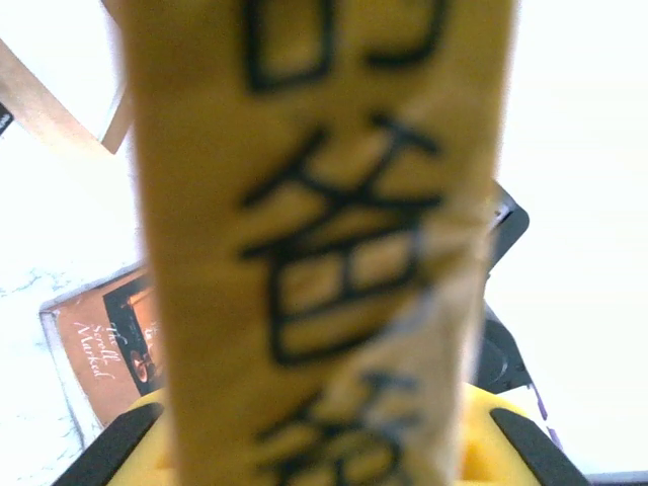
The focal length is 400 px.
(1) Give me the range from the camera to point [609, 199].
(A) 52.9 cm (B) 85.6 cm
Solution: A
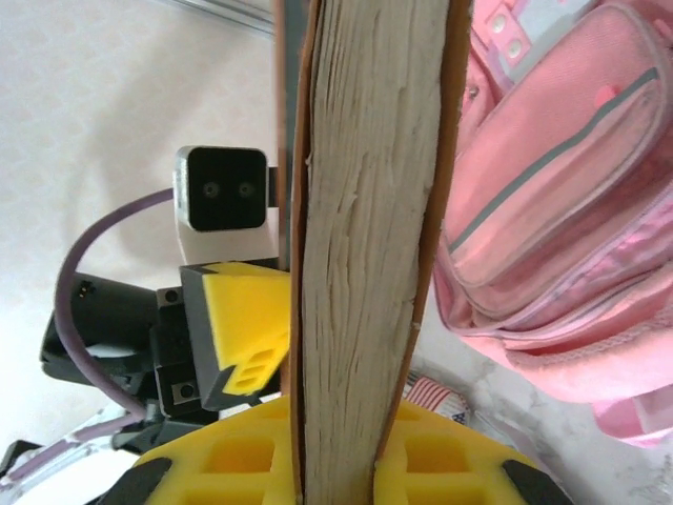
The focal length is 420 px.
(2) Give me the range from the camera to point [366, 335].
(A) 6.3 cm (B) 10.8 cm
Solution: A
